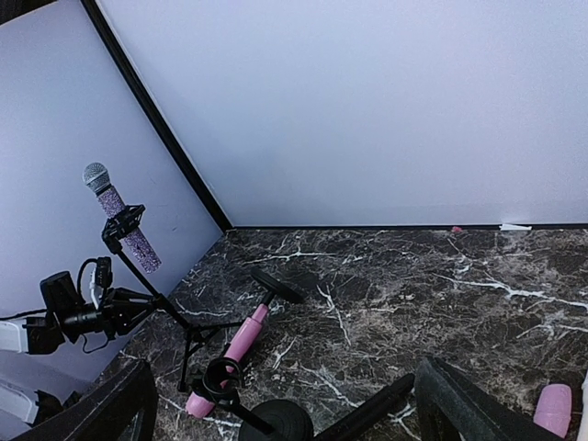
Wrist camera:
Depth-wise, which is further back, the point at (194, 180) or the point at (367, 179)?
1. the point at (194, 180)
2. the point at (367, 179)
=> 1
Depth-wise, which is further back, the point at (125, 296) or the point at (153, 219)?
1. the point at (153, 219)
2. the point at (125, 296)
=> 1
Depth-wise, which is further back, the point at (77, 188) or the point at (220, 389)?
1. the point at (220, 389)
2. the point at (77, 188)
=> 2
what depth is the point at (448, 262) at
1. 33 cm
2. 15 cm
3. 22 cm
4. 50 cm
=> 4
